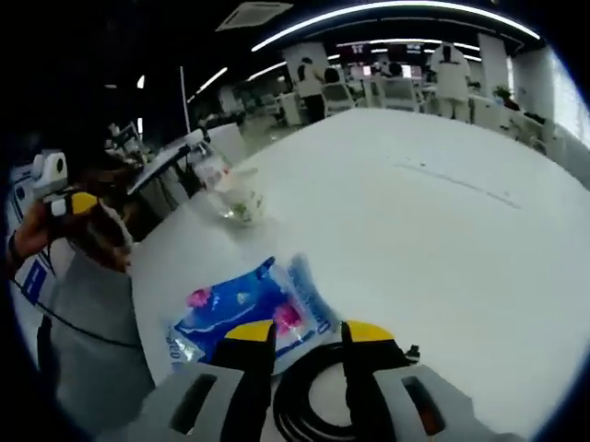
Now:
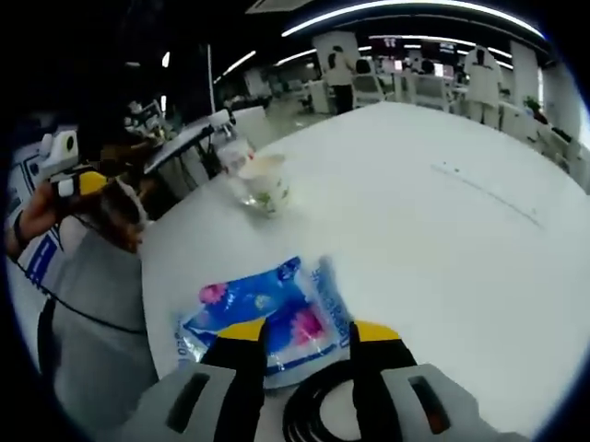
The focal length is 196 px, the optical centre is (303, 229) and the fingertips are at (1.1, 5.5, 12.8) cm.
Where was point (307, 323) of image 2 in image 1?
[286, 315]
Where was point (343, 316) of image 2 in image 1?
[317, 303]
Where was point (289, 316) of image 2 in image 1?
[271, 310]
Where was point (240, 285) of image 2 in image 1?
[223, 288]
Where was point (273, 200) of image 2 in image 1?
[249, 210]
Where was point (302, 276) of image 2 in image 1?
[277, 272]
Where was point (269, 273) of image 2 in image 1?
[249, 275]
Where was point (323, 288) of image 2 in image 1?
[299, 282]
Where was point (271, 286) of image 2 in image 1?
[251, 285]
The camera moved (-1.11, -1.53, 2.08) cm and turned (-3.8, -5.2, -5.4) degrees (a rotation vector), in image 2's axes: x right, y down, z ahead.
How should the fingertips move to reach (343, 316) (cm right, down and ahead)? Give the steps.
Match in image 1: (317, 303)
Lens distortion: too large to triangulate
Depth ≈ 15.1 cm
Right of the camera ≈ 3.4 cm
Down from the camera ≈ 7.3 cm
Offset = (right, down, depth) − fingertips = (3.4, 7.3, 15.1) − (1.1, 5.5, 12.8) = (2.3, 1.8, 2.3) cm
Between the fingers? no
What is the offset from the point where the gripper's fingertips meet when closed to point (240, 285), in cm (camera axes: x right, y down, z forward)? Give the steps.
Match in image 1: (223, 288)
Lens distortion: small
Without the rotation = (223, 288) rotated by (3.8, 5.2, 5.4) degrees = (240, 266)
Disparity in y = 266 − 285 = -19 px
Pixels from centre = 266 − 229 = 37 px
Depth = (focal length × move down − pixels from centre × move ahead) / disparity = (196 × (-1.53) − 37 × 2.08) / (-19) = (-299.88 − 76.96) / (-19) = -376.84 / (-19) = 19.8 cm
Right of the camera ≈ -6.9 cm
Down from the camera ≈ 6.1 cm
Offset = (right, down, depth) − fingertips = (-6.9, 6.1, 19.8) − (1.1, 5.5, 12.8) = (-8.0, 0.6, 7.0) cm
Between the fingers? no
